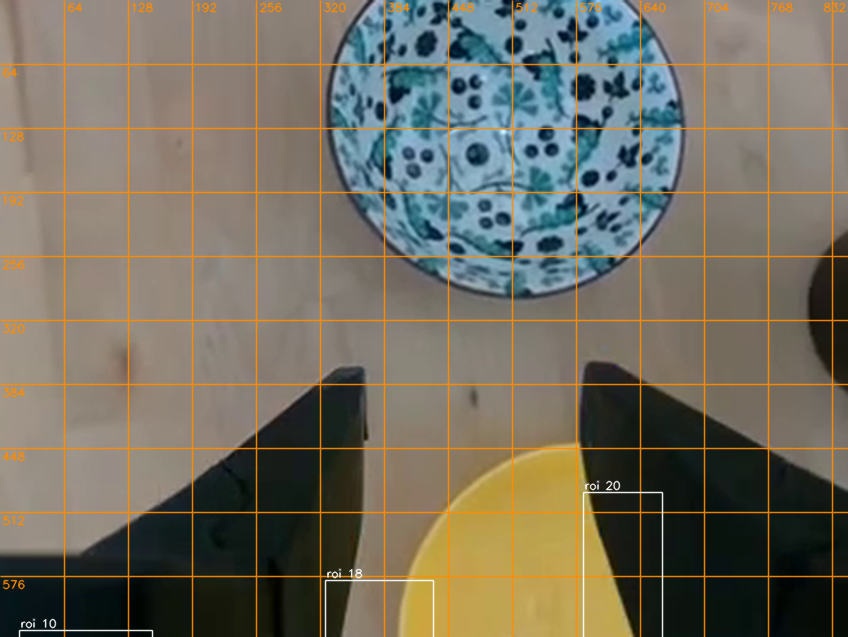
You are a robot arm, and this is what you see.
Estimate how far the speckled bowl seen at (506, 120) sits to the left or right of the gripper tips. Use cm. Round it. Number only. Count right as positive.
+3
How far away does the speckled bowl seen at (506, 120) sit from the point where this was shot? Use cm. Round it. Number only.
30
